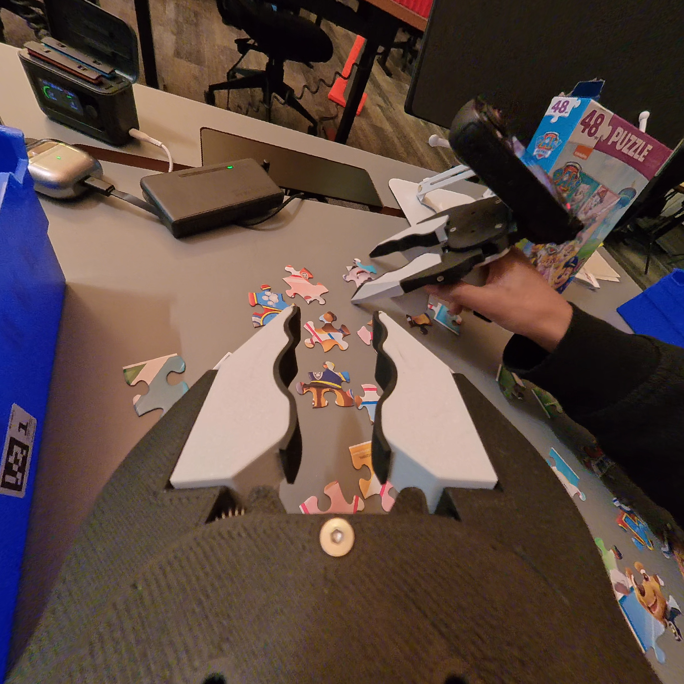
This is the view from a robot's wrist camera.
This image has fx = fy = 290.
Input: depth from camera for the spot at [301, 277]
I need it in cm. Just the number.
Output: 30.7
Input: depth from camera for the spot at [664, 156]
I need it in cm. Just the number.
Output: 33.3
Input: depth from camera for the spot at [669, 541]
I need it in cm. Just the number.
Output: 30.6
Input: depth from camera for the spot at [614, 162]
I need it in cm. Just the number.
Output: 31.2
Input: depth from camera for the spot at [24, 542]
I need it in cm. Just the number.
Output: 14.5
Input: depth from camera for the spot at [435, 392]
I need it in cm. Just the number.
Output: 8.6
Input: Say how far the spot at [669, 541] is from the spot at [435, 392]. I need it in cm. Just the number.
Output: 43.6
